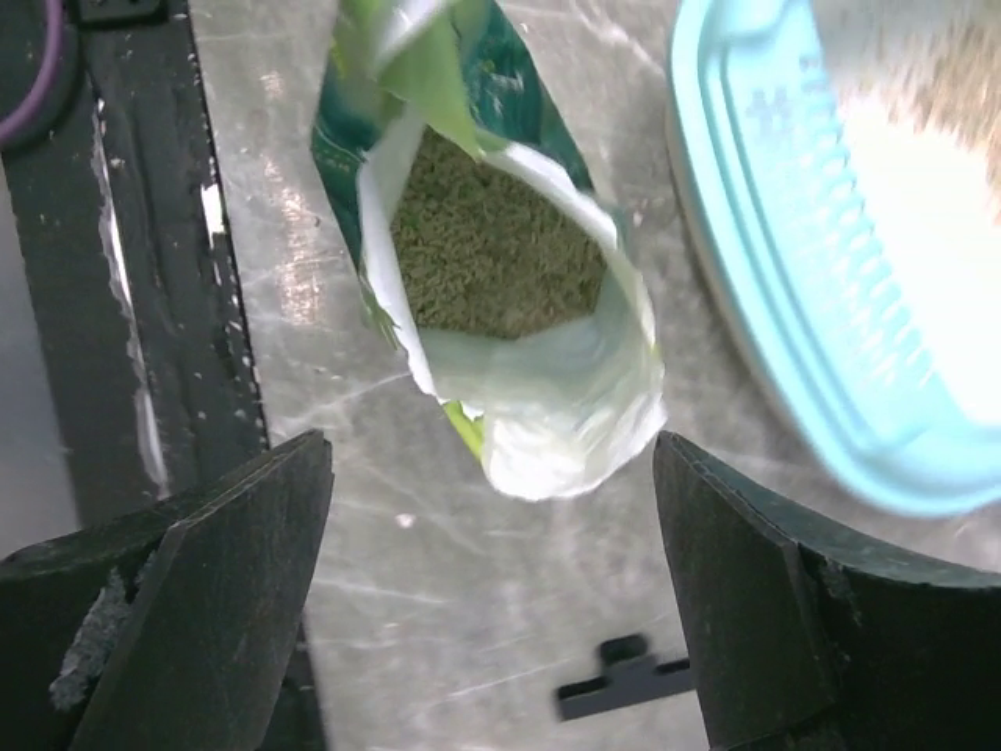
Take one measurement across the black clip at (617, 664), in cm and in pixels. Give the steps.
Real size ~ 4.3 cm
Edges: (612, 641), (628, 706)
Apparent size = sqrt((628 - 612)**2 + (706 - 641)**2) = 67 px
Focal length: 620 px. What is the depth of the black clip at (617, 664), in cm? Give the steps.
Distance from the camera = focal length * real size / apparent size = 620 * 4.3 / 67 = 39.8 cm
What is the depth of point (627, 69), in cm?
40.0
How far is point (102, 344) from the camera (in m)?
0.364
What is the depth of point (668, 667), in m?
0.399
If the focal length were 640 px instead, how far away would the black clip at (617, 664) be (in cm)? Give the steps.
Distance from the camera = focal length * real size / apparent size = 640 * 4.3 / 67 = 41.1 cm
